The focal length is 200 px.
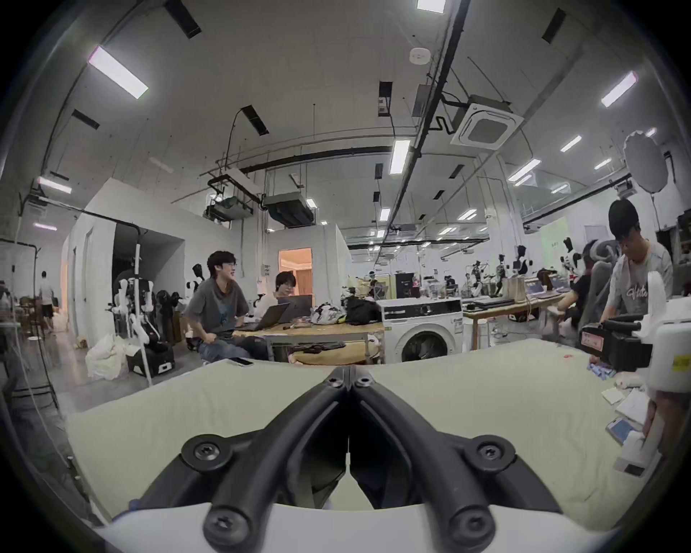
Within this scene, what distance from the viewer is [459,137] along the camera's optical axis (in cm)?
253.7

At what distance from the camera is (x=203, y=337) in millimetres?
1266

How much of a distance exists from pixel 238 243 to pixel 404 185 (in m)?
5.257

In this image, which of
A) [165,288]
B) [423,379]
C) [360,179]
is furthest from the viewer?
[360,179]

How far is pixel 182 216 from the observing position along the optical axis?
374.8 centimetres

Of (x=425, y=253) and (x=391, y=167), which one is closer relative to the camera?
(x=391, y=167)

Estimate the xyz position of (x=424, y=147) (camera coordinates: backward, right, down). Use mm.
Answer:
(-5347, 2509, -4108)

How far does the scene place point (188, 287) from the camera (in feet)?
9.594

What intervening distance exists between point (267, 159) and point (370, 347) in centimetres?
595.8

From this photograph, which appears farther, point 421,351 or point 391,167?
point 391,167

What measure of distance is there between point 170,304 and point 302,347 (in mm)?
3486

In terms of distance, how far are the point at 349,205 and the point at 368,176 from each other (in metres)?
1.668

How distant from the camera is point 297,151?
5032mm

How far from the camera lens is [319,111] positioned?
12.850 feet

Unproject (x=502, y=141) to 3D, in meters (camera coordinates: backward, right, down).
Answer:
(-2.336, 2.729, -2.362)

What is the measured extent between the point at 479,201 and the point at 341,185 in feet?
17.908

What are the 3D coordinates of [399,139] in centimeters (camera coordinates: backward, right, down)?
(-295.1, 93.4, -237.7)

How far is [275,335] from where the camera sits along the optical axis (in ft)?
4.002

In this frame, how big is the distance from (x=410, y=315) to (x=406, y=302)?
0.109m

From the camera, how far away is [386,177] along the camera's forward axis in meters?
7.284

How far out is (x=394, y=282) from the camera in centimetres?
791.5

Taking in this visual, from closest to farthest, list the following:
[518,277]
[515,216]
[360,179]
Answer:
[518,277]
[515,216]
[360,179]
